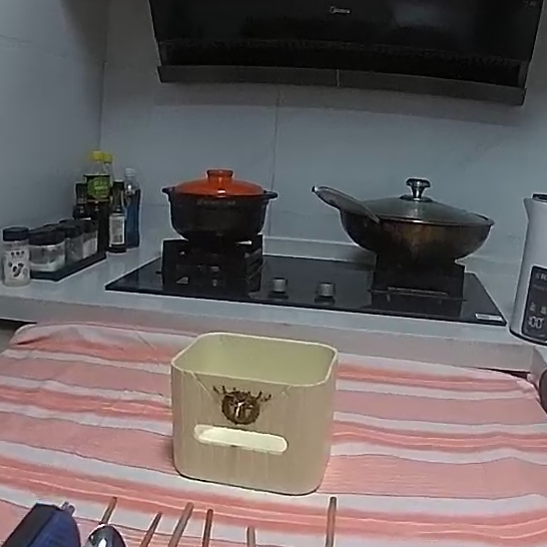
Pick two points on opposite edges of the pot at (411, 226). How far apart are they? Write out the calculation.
Real size ~ 29.4 cm
Edges: (342, 228), (487, 217)
Size in pixels = sqrt((487 - 342)**2 + (228 - 217)**2) = 145 px
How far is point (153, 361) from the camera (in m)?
0.935
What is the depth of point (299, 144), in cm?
149.8
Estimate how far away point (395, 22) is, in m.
1.237
